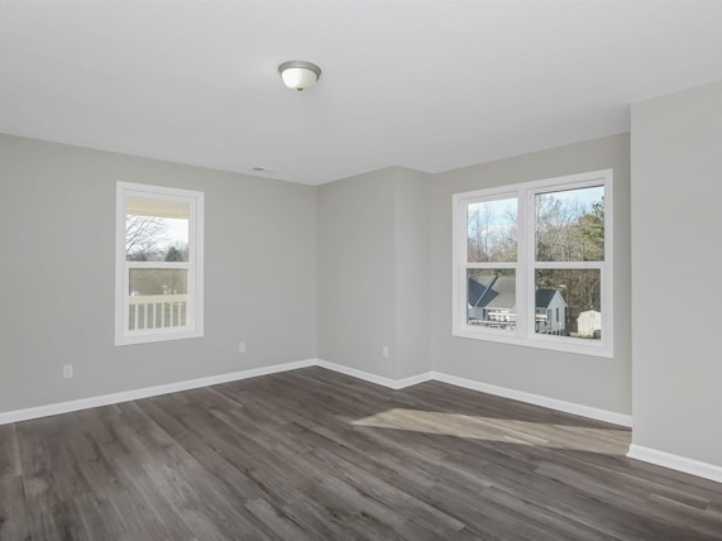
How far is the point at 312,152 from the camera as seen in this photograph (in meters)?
4.32

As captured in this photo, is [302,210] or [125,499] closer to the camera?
[125,499]

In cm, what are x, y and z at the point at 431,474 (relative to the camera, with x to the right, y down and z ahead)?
(47, 135, 281)

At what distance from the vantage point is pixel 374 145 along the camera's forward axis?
161 inches

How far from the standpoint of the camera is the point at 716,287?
2709 mm

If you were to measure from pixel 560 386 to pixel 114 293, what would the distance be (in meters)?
4.48

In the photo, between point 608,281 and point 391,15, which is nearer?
point 391,15

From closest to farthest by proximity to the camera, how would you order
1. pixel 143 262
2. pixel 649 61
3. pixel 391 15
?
1. pixel 391 15
2. pixel 649 61
3. pixel 143 262

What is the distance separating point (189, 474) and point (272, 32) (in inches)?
107

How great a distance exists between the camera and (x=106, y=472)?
111 inches

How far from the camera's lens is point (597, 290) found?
3.92 m

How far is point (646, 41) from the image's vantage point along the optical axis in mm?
2242

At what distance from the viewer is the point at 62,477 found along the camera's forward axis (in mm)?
2763

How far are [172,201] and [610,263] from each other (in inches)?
178

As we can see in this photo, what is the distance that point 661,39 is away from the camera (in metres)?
2.23

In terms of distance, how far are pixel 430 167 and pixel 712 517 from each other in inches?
150

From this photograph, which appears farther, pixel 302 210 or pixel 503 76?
pixel 302 210

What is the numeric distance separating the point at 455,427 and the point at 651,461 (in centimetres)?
137

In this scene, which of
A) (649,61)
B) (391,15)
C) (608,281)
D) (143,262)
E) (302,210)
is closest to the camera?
(391,15)

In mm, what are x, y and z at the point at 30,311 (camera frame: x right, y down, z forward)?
(-2977, 371, 3819)

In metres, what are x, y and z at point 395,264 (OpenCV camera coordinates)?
(0.39, -0.06, 4.83)

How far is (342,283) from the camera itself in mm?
5565

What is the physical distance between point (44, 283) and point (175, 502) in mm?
2626
